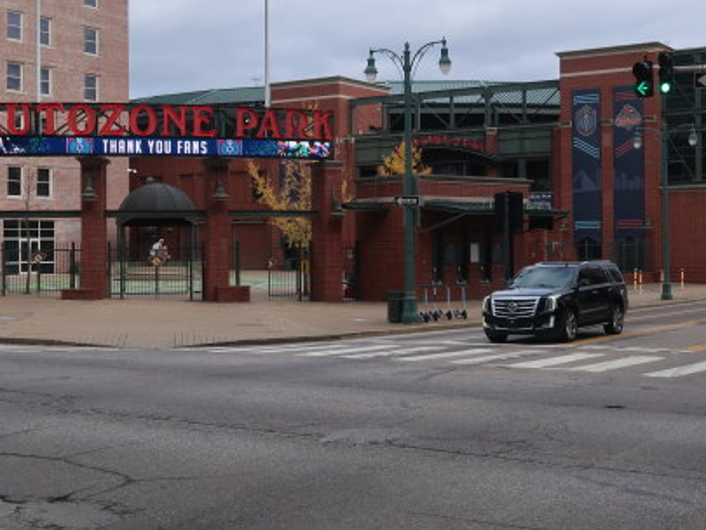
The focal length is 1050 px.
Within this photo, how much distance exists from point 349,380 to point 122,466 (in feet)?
22.0

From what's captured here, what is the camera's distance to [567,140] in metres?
68.9

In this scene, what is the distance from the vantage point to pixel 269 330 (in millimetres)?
27214

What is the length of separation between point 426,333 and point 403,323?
2.29 meters

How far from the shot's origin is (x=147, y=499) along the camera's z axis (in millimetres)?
8681

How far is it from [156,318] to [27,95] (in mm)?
37283

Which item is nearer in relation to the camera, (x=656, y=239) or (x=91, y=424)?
(x=91, y=424)

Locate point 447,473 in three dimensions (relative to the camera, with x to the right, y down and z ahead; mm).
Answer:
(857, 1890, 9502)

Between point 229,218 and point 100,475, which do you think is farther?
point 229,218

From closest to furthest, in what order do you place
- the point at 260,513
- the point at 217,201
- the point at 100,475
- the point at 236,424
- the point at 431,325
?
1. the point at 260,513
2. the point at 100,475
3. the point at 236,424
4. the point at 431,325
5. the point at 217,201

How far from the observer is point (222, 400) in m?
14.2

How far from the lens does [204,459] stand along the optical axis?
10.2 meters

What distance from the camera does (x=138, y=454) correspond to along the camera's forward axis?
415 inches

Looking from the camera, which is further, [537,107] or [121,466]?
[537,107]

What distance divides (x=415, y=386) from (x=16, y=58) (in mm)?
53825

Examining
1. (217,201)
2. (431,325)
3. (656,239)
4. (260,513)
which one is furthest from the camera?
(656,239)

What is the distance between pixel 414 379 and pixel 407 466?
6.77 metres

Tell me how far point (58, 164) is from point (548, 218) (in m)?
34.0

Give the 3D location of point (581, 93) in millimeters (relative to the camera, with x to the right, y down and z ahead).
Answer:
(15008, -11288, 67754)

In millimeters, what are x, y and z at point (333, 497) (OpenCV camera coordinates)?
(-152, 1892, 8572)

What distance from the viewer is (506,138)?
72.8 m

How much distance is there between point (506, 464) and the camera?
9.89 metres

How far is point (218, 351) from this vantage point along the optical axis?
22450mm
